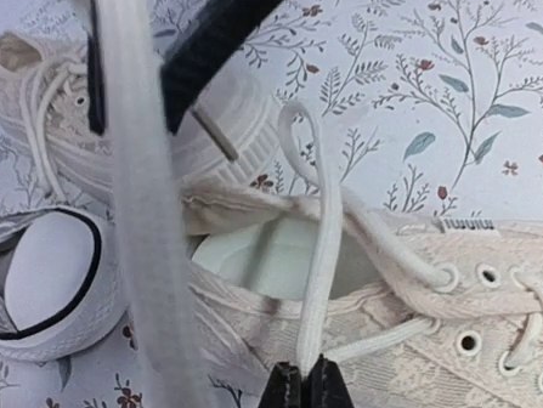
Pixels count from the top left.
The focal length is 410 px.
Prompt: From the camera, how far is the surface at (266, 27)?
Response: In camera coordinates, the surface at (266, 27) has a depth of 319 mm.

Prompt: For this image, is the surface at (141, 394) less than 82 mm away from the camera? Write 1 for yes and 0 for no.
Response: 0

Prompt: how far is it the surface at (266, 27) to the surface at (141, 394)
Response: A string stretched from the surface at (266, 27) to the surface at (141, 394) would measure 280 mm.

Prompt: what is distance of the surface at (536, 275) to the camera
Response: From the viewpoint of this photo, the surface at (536, 275) is 117 mm away.

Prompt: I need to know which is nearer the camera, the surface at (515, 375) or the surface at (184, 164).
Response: Of the surface at (515, 375) and the surface at (184, 164), the shallower in depth is the surface at (515, 375).

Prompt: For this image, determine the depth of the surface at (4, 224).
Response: The depth of the surface at (4, 224) is 200 mm.

